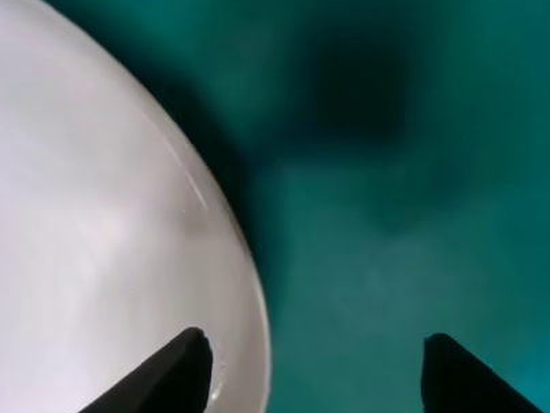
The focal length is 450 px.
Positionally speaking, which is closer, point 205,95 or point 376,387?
point 205,95

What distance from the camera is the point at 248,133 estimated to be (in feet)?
0.38

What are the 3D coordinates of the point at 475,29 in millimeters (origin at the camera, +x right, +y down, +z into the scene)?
(47, -42, 99)

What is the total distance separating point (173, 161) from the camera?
12.0 centimetres

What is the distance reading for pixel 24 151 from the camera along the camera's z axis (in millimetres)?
124

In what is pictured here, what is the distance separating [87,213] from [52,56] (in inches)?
1.64

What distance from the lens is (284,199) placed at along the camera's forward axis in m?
0.12

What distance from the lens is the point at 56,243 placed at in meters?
0.13

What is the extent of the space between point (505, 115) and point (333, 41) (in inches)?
1.83

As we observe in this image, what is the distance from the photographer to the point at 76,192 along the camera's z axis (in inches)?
4.98

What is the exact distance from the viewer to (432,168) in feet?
0.37

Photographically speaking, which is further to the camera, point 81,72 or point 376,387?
point 376,387

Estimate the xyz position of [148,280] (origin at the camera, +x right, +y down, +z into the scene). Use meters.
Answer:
(-0.036, 0.022, 0.135)

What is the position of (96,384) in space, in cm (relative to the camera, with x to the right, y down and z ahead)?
(-5.8, 5.8, 15.2)

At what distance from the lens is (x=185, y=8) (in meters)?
0.11

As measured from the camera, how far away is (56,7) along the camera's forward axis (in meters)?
0.11

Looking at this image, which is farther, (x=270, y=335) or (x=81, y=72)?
(x=270, y=335)

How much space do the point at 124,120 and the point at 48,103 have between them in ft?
0.06

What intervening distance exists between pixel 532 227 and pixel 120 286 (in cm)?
11.9

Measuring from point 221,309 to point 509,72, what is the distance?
0.333 feet
